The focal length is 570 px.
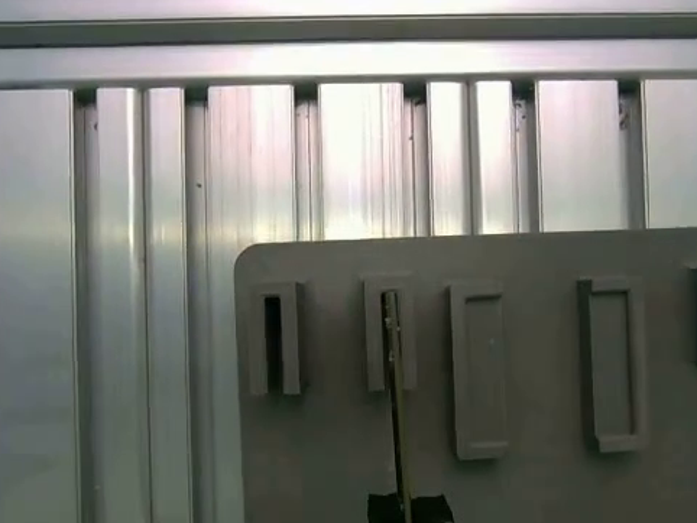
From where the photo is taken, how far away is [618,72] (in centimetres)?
21.1

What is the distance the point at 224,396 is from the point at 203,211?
0.222ft

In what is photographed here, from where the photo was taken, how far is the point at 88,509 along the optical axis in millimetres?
203

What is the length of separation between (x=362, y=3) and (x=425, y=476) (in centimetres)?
17.0

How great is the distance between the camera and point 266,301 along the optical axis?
0.589 ft

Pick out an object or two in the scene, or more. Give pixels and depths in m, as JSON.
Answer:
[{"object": "ribbed metal slats", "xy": [81, 320], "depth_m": 0.209}]

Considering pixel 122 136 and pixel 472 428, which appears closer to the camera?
pixel 472 428

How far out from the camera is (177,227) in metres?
0.211

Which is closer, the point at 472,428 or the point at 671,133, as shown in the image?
the point at 472,428

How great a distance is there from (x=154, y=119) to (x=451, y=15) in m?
0.115

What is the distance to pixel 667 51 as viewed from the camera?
0.211 meters

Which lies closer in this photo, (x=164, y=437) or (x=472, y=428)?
(x=472, y=428)

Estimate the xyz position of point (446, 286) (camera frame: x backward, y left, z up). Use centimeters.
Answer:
(-19.5, -3.3, -0.9)

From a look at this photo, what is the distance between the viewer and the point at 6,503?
203mm

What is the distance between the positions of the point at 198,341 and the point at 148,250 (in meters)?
0.038

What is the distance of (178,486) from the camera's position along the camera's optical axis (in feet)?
0.667

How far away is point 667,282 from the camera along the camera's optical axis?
19.6 cm

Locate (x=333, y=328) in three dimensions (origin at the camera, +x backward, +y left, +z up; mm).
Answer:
(-196, 5, -23)
